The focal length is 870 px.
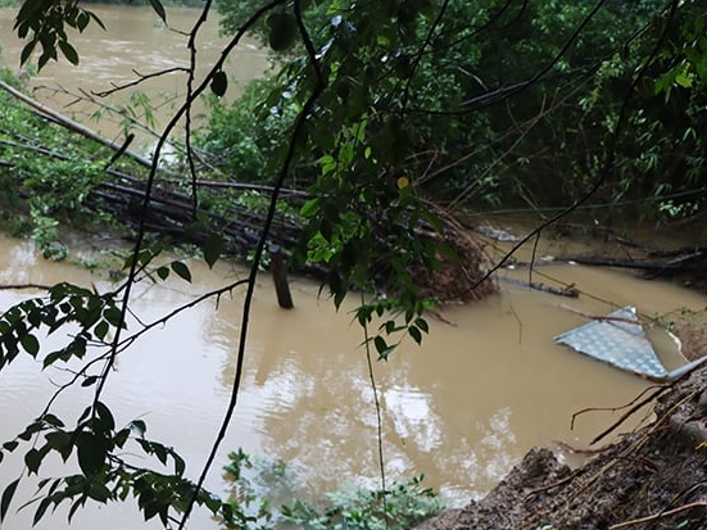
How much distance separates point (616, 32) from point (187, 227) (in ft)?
23.7

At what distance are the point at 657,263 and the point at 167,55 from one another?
987 cm

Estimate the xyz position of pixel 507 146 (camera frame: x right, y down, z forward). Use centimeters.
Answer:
(142, -110, 819)

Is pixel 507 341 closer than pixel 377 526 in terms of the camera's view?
No

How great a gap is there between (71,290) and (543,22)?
7249 millimetres

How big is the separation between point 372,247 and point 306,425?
3.16 m

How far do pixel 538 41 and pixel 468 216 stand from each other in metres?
1.71

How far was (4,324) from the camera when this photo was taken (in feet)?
3.81

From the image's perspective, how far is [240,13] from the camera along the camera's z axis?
943cm

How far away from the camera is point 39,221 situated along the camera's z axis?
20.4ft

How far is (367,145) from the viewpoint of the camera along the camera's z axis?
52.7 inches

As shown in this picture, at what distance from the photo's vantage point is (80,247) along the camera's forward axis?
21.1 ft

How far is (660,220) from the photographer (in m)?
7.78

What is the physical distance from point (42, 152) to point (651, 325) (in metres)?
4.64

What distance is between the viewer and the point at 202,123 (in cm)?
1015

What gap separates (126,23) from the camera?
18339 mm

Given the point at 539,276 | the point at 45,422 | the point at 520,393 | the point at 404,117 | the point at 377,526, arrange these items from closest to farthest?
1. the point at 45,422
2. the point at 404,117
3. the point at 377,526
4. the point at 520,393
5. the point at 539,276

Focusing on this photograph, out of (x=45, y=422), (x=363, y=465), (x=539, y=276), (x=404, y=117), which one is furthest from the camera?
(x=539, y=276)

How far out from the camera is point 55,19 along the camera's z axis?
1272 millimetres

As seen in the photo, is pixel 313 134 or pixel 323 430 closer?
pixel 313 134

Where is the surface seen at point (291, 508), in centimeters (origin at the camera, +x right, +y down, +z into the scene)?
(-26, 102, 367)

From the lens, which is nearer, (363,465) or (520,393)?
(363,465)

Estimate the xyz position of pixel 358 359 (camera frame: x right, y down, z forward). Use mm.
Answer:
(29, 578, 5338)
